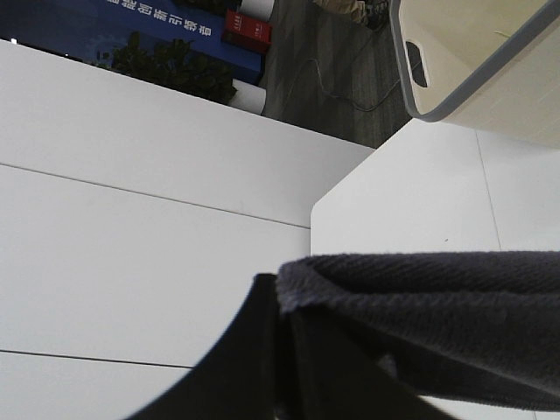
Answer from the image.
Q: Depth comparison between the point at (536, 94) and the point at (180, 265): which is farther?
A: The point at (180, 265).
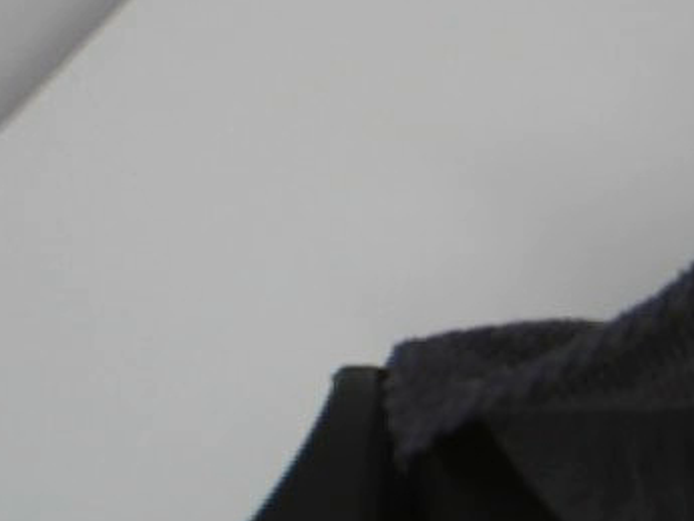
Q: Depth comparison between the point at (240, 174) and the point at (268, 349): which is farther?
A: The point at (240, 174).
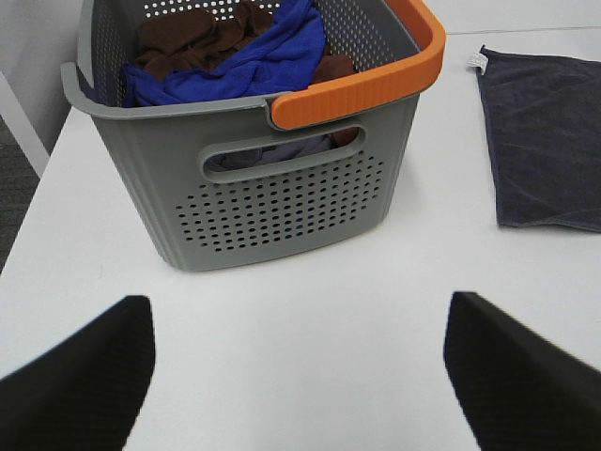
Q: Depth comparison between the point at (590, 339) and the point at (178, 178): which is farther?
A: The point at (590, 339).
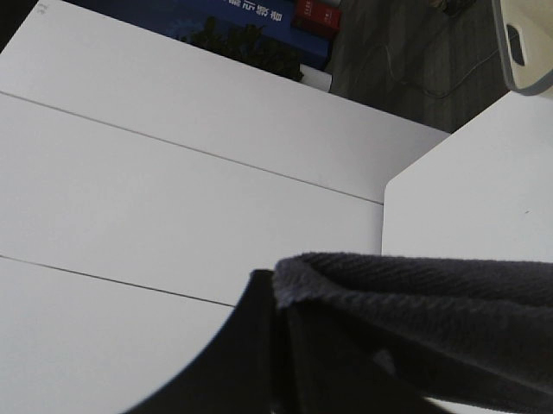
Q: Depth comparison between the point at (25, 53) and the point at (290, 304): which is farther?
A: The point at (25, 53).
